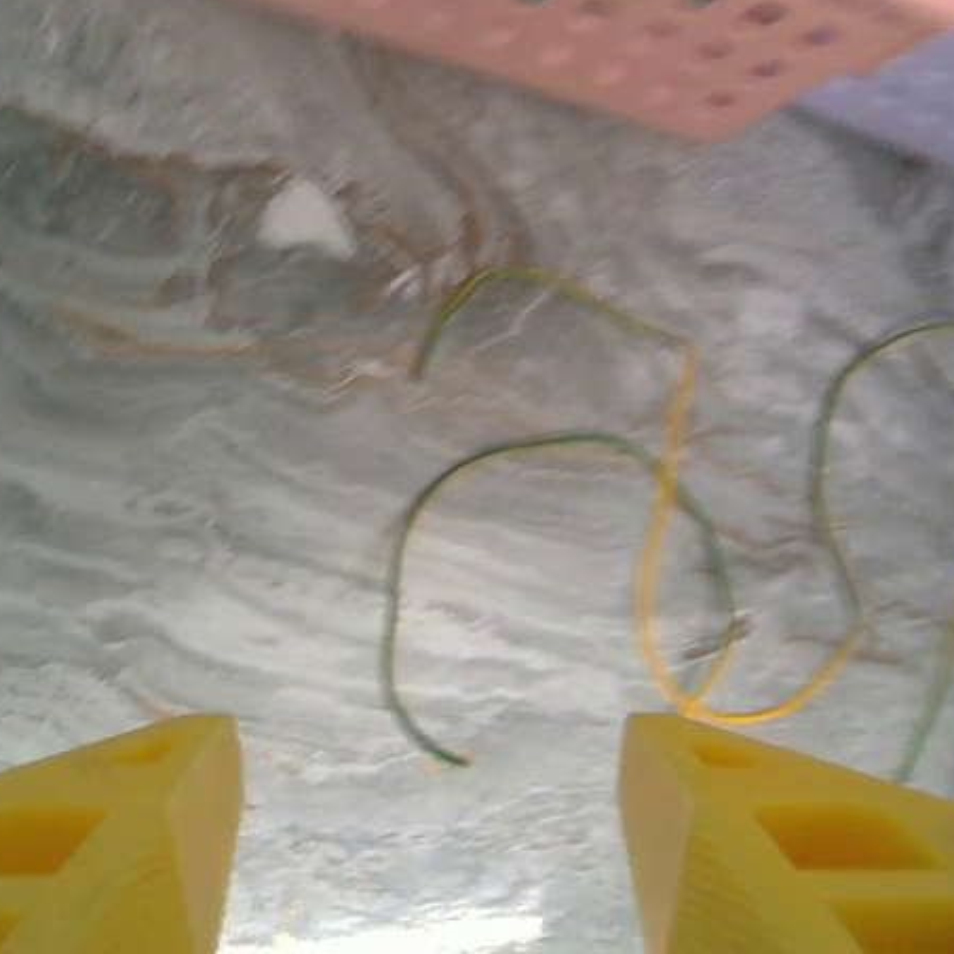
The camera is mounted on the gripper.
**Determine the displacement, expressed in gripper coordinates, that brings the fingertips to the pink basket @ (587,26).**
3.4cm right, then 7.7cm up, then 13.1cm forward

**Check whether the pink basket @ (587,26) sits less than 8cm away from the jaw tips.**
nope

